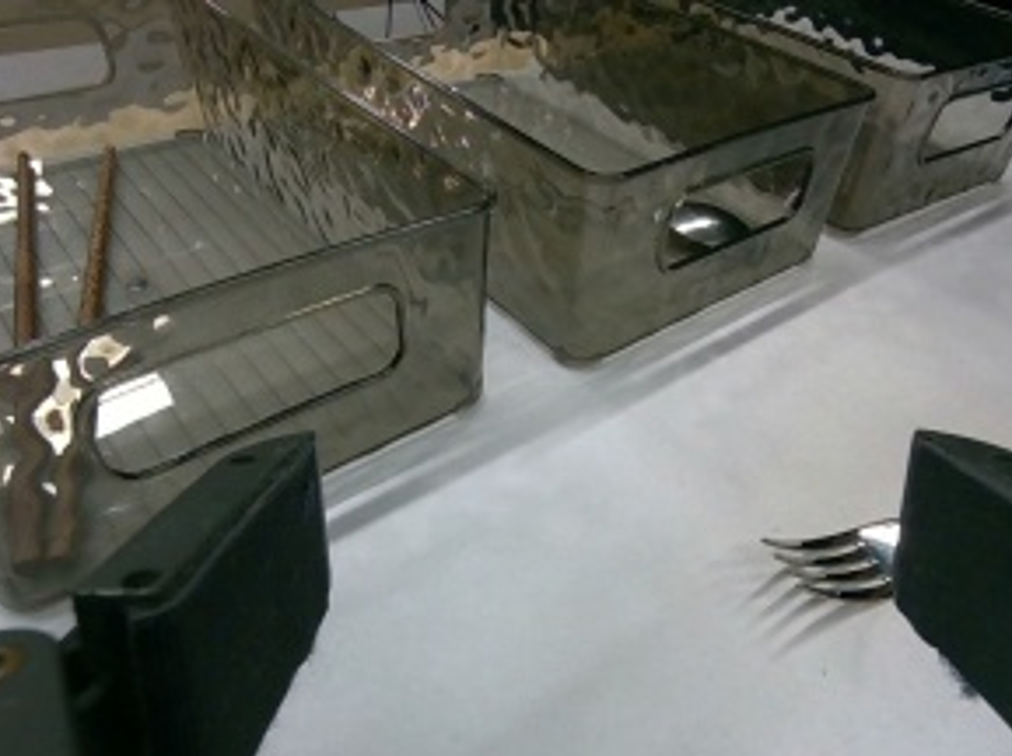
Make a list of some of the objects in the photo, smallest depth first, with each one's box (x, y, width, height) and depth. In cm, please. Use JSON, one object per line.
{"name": "clear gray plastic bin", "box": [249, 0, 623, 360], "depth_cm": 23.7}
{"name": "brown wooden chopstick", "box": [77, 147, 39, 179], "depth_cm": 28.4}
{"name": "brown wooden chopstick", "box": [14, 150, 25, 196], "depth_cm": 29.6}

